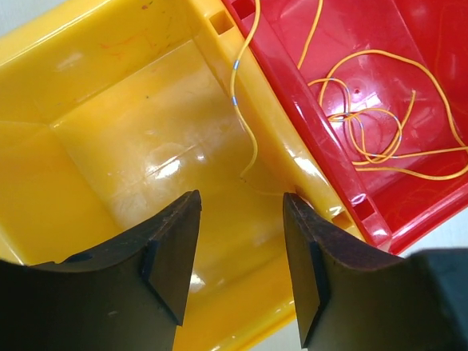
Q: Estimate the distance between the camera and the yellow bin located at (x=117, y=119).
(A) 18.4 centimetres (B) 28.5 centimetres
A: (A)
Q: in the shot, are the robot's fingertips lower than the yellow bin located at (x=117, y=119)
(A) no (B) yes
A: (B)
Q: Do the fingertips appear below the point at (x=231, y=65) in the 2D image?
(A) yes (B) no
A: (A)
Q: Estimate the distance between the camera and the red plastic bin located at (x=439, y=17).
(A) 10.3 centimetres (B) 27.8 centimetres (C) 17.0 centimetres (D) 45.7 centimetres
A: (C)
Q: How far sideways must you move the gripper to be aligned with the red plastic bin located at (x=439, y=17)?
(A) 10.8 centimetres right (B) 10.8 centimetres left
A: (A)
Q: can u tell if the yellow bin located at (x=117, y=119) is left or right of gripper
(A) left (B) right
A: (A)
